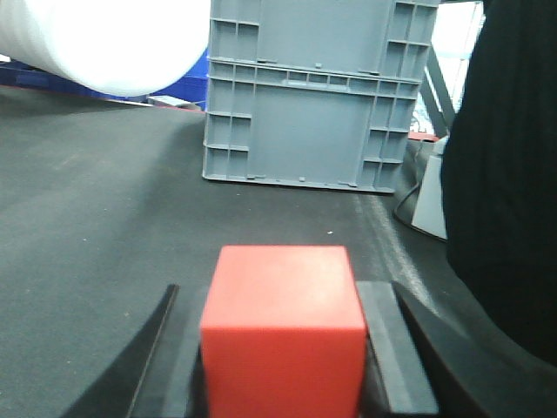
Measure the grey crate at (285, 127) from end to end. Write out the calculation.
Physical size ≈ 38.2 cm
Edges: (207, 119), (406, 140)
Size in pixels = √((406 - 207)² + (140 - 119)²) = 200 px
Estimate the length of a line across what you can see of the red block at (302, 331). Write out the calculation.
Physical size ≈ 3.3 cm
Edges: (200, 331), (366, 331)
Size in pixels = 366 - 200 = 166 px
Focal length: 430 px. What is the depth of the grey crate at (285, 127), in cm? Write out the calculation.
Depth = focal length · physical size / size in pixels = 430 · 38.2 / 200 = 82.1 cm
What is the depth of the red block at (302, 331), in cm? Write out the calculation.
Depth = focal length · physical size / size in pixels = 430 · 3.3 / 166 = 8.5 cm
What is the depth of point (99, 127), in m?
1.091
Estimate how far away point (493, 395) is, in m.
0.066
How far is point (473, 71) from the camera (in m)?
0.425
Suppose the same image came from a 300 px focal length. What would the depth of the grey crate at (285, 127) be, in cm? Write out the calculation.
Depth = focal length · physical size / size in pixels = 300 · 38.2 / 200 = 57.3 cm
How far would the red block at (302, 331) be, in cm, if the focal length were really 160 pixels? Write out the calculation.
Depth = focal length · physical size / size in pixels = 160 · 3.3 / 166 = 3.2 cm
